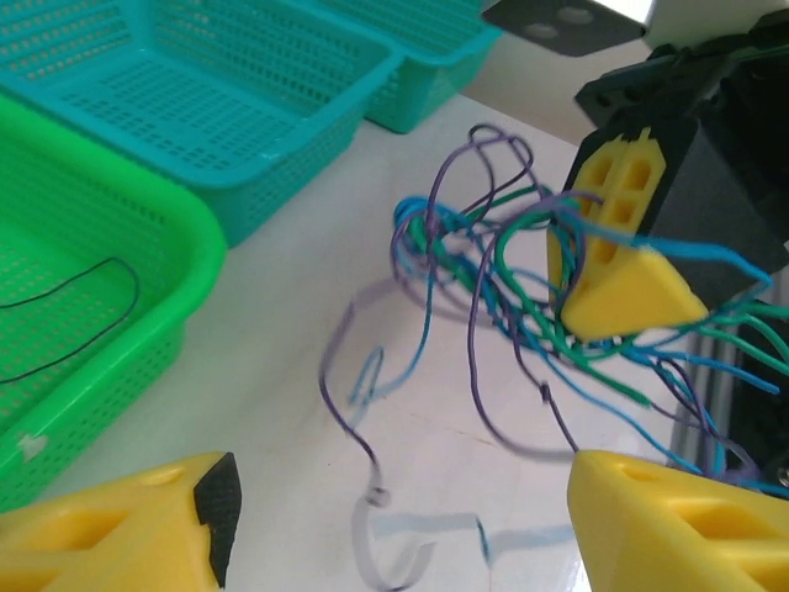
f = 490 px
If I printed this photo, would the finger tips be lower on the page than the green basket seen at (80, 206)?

Yes.

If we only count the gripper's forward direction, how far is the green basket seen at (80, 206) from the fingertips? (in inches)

Close to 9.7 in.

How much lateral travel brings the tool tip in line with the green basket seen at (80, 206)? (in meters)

0.215 m left, approximately.

